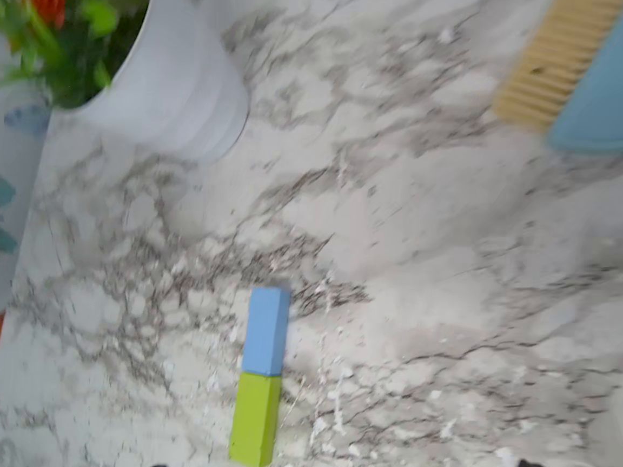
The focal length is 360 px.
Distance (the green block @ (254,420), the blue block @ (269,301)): 3in
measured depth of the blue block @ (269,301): 11in
